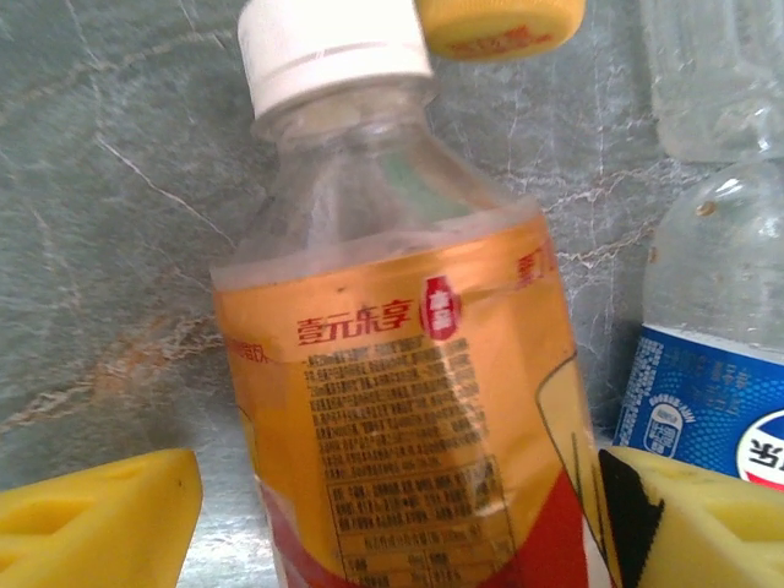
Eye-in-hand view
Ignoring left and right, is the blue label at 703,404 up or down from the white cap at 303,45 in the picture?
down
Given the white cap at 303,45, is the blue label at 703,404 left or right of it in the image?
right
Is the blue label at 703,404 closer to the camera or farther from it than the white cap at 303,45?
farther
